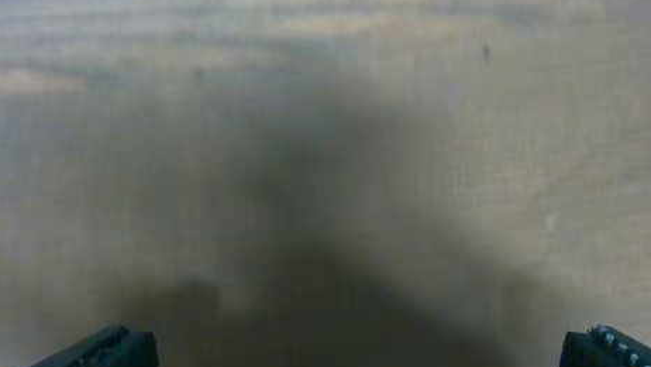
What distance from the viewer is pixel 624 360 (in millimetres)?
76

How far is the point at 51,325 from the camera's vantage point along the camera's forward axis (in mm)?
136

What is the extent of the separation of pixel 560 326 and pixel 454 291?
0.104ft

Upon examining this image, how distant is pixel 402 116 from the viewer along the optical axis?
16.2cm

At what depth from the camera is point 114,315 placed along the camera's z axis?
0.137m

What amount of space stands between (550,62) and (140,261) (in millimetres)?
161

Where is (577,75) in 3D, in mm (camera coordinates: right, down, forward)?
(95, -41, 166)

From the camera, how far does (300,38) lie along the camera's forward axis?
0.592ft

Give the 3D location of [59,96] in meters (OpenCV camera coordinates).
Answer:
(-0.096, -0.031, 0.174)

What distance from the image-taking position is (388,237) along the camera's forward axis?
0.466 ft

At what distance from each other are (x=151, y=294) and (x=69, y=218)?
3.9 cm

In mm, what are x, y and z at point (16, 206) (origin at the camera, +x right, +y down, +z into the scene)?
(-99, 8, 154)

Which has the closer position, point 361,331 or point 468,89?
point 361,331

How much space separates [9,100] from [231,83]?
0.263 feet

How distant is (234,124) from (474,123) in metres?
0.085

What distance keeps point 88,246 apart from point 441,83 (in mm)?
131

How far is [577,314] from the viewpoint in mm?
128

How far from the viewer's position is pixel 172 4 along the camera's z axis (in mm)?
193

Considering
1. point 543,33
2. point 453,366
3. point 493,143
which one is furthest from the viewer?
point 543,33

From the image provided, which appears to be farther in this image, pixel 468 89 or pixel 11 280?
pixel 468 89

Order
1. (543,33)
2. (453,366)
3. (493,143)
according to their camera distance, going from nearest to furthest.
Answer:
1. (453,366)
2. (493,143)
3. (543,33)

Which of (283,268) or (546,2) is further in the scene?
(546,2)

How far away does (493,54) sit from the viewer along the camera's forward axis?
17.3cm
